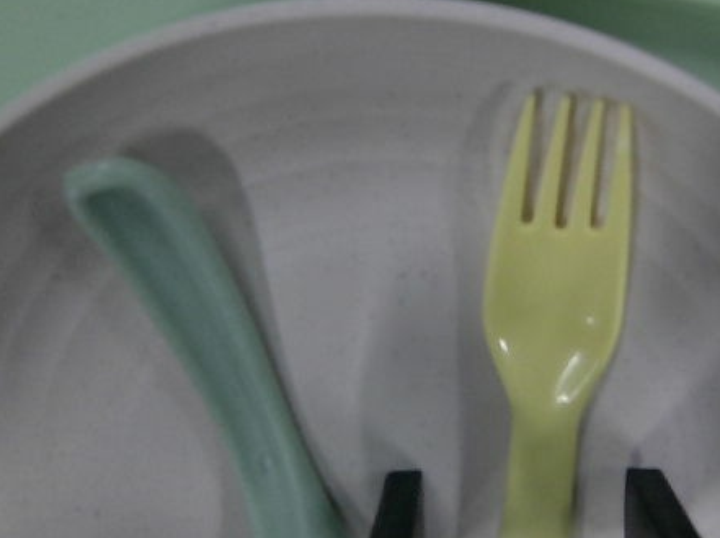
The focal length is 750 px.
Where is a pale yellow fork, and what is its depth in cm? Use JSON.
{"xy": [555, 325], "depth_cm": 13.9}
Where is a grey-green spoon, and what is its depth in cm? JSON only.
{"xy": [211, 338], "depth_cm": 13.9}
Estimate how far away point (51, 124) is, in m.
0.114
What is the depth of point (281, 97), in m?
0.125
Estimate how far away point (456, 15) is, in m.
0.107
